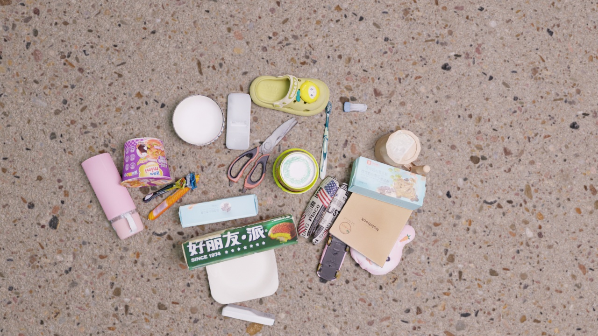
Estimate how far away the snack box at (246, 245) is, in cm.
94.2
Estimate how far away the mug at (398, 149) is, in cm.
100.0
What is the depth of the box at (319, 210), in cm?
101.5
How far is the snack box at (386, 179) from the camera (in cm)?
100.2
